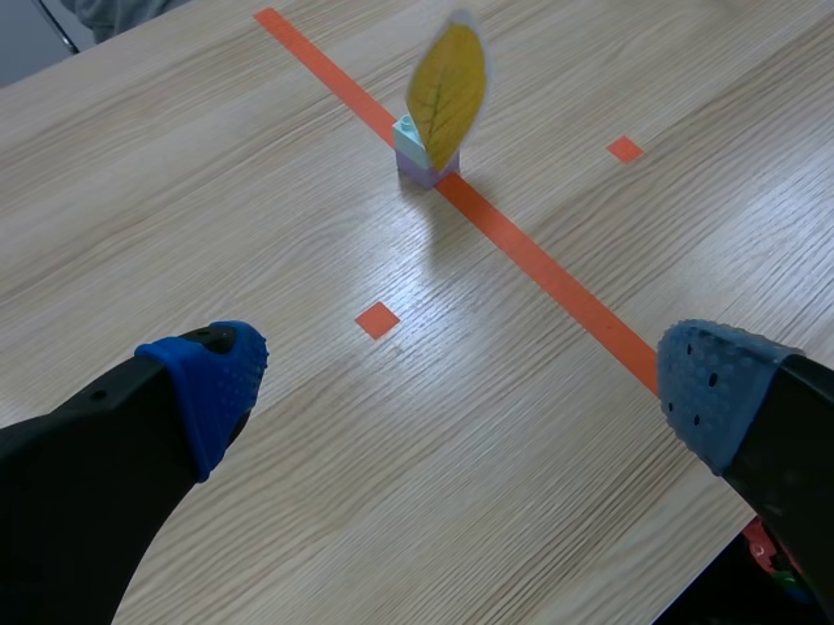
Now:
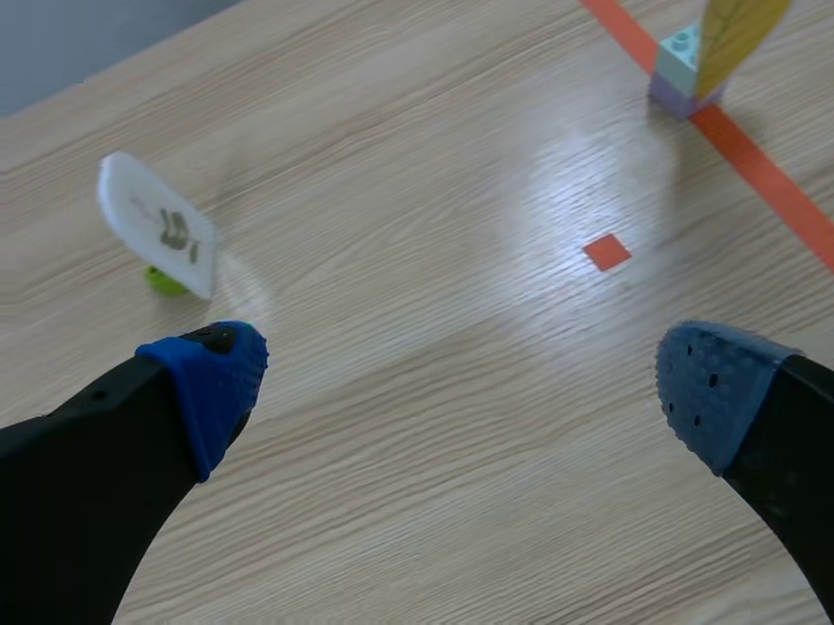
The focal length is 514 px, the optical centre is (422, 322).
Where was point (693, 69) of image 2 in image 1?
[422, 147]
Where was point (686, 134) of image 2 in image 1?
[433, 201]
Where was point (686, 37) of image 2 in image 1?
[408, 120]
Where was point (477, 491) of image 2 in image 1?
[279, 592]
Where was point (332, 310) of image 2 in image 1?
hidden
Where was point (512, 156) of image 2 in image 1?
[280, 239]
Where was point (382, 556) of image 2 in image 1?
out of view
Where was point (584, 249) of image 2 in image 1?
[356, 320]
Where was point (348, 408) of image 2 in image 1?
hidden
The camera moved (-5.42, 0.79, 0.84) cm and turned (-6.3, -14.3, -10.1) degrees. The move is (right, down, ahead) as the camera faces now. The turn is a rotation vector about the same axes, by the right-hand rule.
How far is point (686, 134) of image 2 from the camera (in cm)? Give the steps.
Match in image 1: (433, 201)
Lens distortion: small
With the camera's turn undone = (433, 201) rotated by (6.3, 14.3, 10.1) degrees = (595, 149)
Parallax in x = 595 - 686 = -91 px
Pixels from centre = 595 - 422 = 173 px
Depth = (focal length * move right - pixels from centre * move ahead) / parallax = (514 * (-5.42) - 173 * 0.84) / (-91) = (-2785.88 - 145.32) / (-91) = -2931.2 / (-91) = 32.2 cm
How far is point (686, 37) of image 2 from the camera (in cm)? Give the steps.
Match in image 1: (408, 120)
Lens distortion: small
With the camera's turn undone = (408, 120) rotated by (6.3, 14.3, 10.1) degrees = (585, 56)
Parallax in x = 585 - 686 = -101 px
Pixels from centre = 585 - 422 = 163 px
Depth = (focal length * move right - pixels from centre * move ahead) / parallax = (514 * (-5.42) - 163 * 0.84) / (-101) = (-2785.88 - 136.92) / (-101) = -2922.8 / (-101) = 28.9 cm
